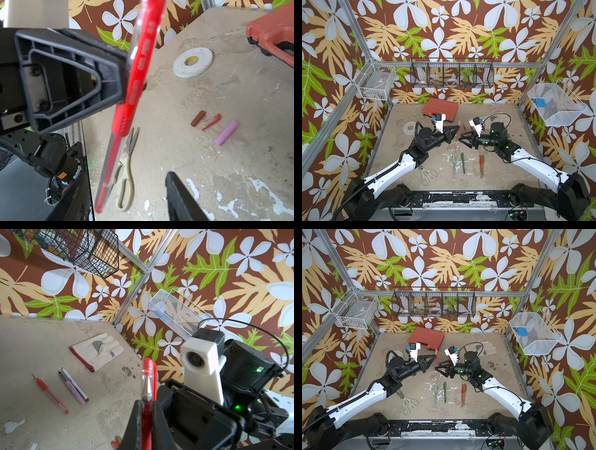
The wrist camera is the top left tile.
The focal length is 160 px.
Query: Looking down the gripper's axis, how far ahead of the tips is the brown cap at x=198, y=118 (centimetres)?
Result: 25 centimetres
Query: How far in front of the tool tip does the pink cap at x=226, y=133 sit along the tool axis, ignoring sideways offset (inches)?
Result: 7 inches
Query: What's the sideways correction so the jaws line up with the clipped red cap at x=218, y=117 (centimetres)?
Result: 21 centimetres to the right
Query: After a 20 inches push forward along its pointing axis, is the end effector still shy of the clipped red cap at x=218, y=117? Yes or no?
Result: no
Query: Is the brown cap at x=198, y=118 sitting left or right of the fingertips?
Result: right
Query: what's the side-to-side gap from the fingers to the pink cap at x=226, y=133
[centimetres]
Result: 20 centimetres to the right
